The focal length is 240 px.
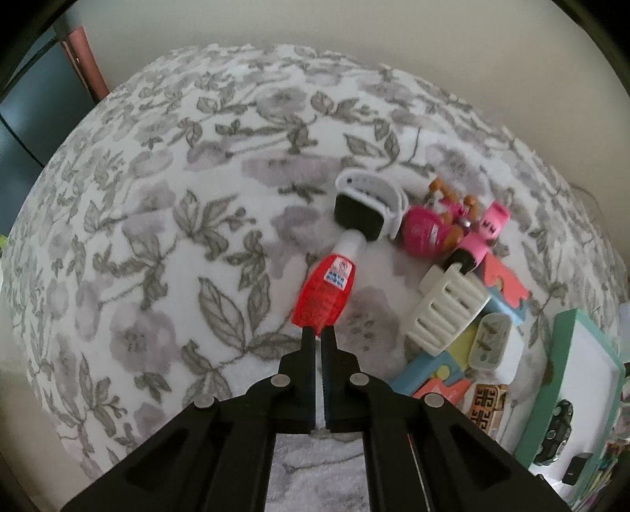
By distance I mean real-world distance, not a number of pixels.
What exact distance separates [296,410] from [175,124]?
1.048 ft

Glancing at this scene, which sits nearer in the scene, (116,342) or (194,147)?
(116,342)

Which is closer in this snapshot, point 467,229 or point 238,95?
point 467,229

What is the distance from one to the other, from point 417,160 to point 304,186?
115mm

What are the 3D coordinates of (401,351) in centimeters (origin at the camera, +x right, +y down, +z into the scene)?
(6.0, 5.4, 15.0)

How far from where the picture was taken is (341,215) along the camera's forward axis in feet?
0.548

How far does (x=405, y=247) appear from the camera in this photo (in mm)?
172

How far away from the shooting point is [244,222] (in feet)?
0.581

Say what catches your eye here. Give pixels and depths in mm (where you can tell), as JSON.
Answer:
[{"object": "pink figure toy", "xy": [433, 232], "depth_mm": 140}, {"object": "white smartwatch", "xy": [368, 201], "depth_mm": 148}, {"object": "white charger plug", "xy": [490, 341], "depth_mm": 125}, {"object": "grey floral blanket", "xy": [158, 236], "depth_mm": 173}, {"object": "red tube", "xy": [325, 294], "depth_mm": 143}, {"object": "teal-rimmed tray", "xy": [567, 355]}]

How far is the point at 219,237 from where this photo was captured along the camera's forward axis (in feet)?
0.569

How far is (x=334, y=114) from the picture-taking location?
0.722ft

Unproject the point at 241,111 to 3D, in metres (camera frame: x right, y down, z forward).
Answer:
(-0.082, -0.182, 0.224)

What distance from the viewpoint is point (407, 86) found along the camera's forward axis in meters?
0.247

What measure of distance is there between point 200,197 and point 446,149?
0.248 m

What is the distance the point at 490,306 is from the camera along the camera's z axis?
136mm

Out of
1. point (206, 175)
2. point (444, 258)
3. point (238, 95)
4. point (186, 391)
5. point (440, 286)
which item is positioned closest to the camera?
point (440, 286)

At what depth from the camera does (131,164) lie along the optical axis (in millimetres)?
205

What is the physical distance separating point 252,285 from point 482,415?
0.595 feet
